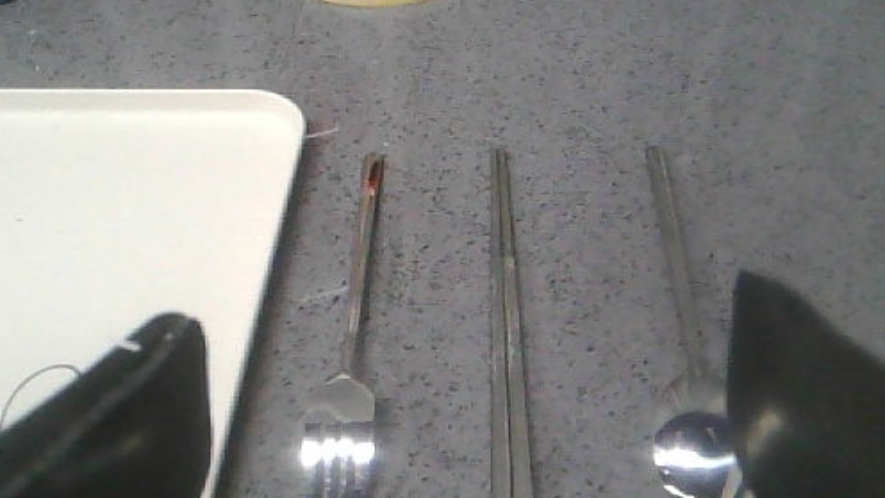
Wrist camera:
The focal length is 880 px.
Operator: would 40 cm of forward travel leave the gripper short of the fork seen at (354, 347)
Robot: no
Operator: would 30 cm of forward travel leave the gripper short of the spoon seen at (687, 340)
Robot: no
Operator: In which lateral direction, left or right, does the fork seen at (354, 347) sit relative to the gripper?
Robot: left
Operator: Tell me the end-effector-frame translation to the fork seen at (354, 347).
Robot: left by 4.4 cm / down by 12.8 cm / forward by 19.2 cm
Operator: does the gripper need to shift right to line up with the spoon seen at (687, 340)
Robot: yes
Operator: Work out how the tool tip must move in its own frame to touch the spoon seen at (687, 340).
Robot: right by 8.5 cm / down by 12.5 cm / forward by 19.4 cm
